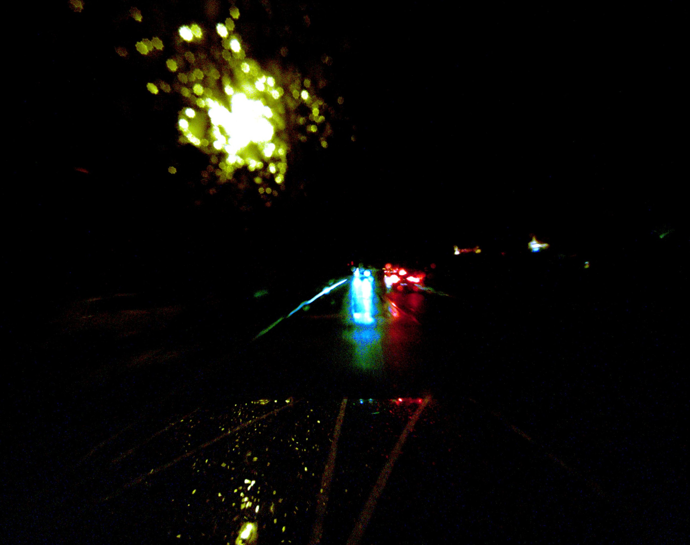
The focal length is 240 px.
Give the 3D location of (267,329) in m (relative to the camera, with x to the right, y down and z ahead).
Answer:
(-2.22, 1.53, 6.83)

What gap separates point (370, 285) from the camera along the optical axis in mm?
22685

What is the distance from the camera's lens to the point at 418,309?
31.9 ft

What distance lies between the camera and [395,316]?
8589 mm

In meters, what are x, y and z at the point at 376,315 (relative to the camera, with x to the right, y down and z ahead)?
(1.11, 1.47, 8.82)

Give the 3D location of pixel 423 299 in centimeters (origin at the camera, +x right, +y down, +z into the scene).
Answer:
(404, 129, 1266)

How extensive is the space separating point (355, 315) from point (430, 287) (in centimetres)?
1113

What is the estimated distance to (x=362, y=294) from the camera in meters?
15.5

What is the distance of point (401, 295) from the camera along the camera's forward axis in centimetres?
1454

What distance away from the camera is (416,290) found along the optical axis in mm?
16424

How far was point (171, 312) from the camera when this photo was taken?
7.14 m

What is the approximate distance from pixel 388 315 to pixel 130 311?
24.4 feet

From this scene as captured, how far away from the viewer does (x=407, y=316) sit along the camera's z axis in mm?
8524

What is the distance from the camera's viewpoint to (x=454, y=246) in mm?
44283
